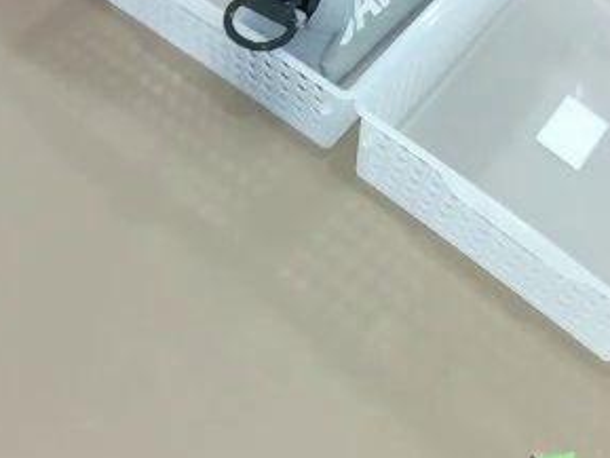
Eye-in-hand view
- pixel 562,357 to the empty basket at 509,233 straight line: 9.9 cm
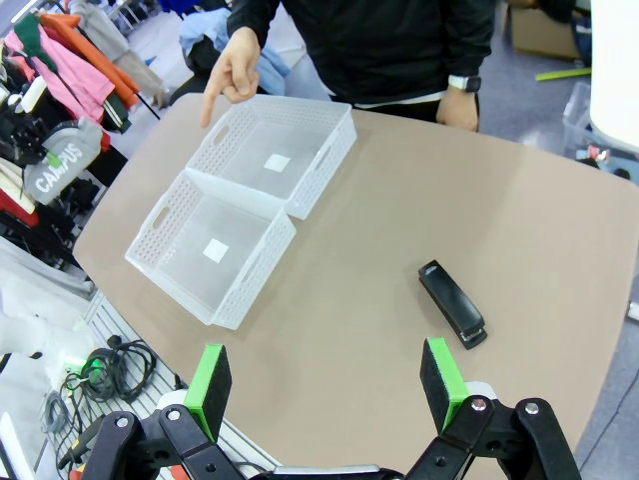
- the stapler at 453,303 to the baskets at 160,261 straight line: 56.9 cm
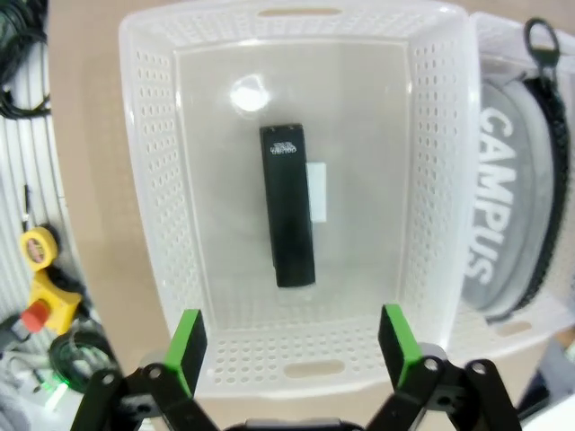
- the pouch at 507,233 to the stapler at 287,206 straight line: 17.7 cm
